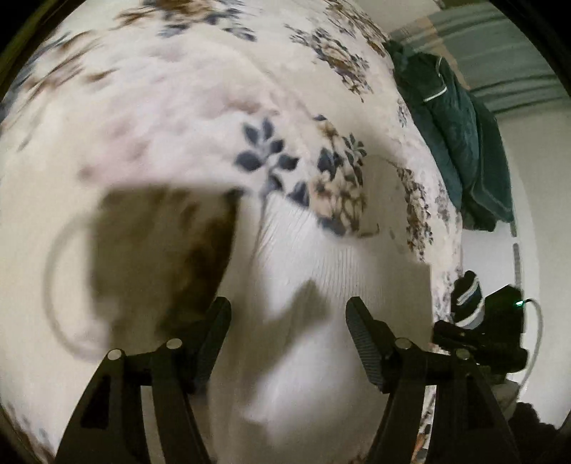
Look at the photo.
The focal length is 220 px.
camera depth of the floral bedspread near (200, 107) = 168 mm
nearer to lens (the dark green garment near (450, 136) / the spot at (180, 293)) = the spot at (180, 293)
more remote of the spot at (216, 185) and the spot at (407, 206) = the spot at (407, 206)
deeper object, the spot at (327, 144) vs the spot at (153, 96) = the spot at (327, 144)
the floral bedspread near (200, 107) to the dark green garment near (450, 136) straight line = 776 mm
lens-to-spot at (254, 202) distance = 193 mm
